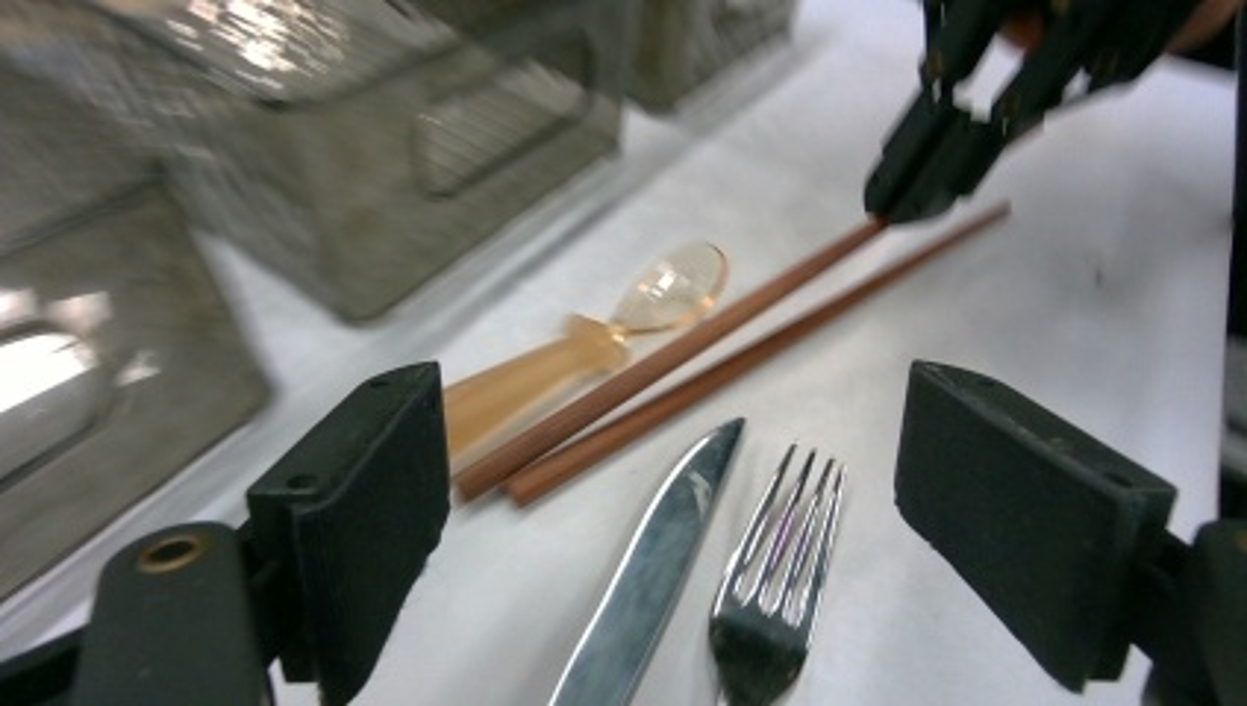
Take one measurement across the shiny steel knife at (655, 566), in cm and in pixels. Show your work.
True span ≈ 1.5 cm
Edges: (629, 553), (684, 581)
Apparent span = √((684 − 629)² + (581 − 553)²) = 62 px
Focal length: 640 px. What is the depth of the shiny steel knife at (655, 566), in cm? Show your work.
Depth = focal length × true span ÷ apparent span = 640 × 1.5 ÷ 62 = 15.5 cm
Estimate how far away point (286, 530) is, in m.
0.063
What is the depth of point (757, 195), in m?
0.275
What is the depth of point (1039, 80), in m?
0.173
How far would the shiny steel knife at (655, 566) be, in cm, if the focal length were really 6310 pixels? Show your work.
Depth = focal length × true span ÷ apparent span = 6310 × 1.5 ÷ 62 = 152.7 cm
